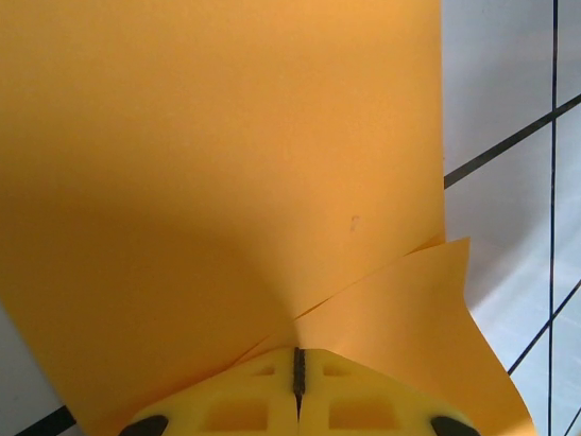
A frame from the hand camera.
**The spot at (458,157) nearer to the lens than the spot at (114,90)? Answer yes or no.**
no

**The spot at (292,337) nearer to the lens than the spot at (167,28)? Answer yes or no.**
no

**Estimate how far the spot at (71,407) lies from the spot at (221,359) in the physical scene.**
0.03 m

**What's the distance from my viewpoint to the spot at (71,407)?**
0.07 m

